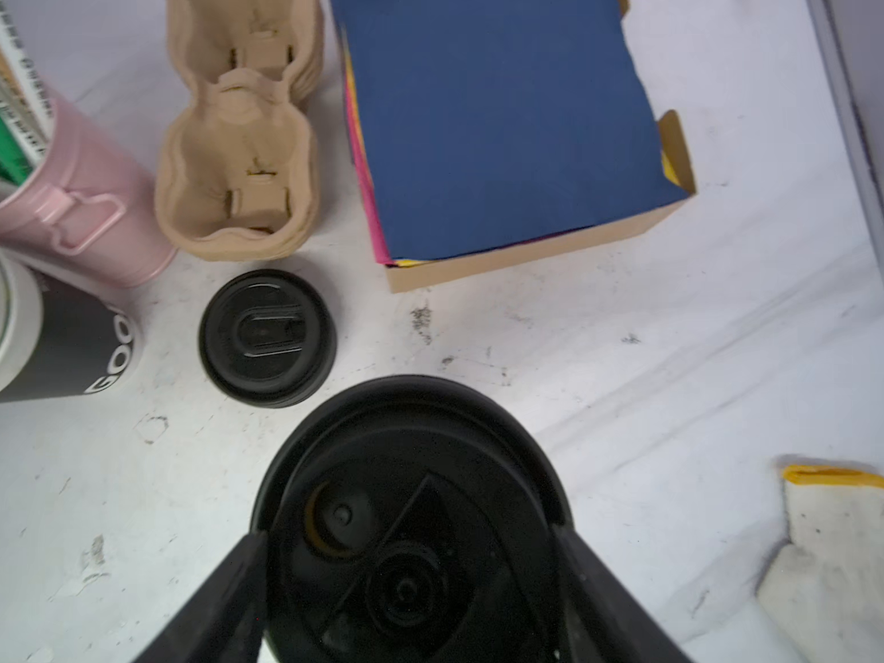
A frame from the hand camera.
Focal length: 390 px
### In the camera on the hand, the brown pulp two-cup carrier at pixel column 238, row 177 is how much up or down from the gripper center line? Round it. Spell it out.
up by six centimetres

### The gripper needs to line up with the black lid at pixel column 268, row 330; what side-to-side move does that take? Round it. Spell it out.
left by nine centimetres

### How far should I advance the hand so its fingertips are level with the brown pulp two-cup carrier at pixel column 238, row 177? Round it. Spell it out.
twenty-six centimetres

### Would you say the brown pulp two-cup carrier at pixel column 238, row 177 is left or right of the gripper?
left

